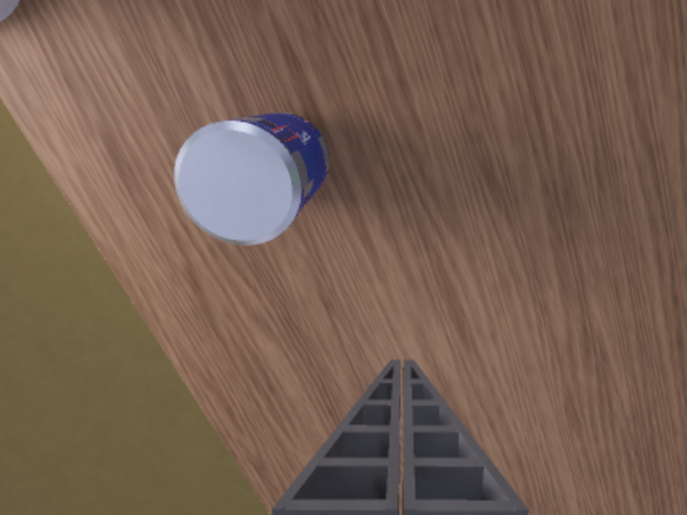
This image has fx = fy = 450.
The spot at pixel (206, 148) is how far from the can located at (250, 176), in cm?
2.4 centimetres
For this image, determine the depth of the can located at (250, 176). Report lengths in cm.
24.4 centimetres
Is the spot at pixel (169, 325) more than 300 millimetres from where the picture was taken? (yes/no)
yes
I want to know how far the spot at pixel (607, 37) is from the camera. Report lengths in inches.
12.0 inches
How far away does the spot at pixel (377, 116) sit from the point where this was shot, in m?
0.343 metres
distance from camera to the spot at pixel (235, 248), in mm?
391 millimetres
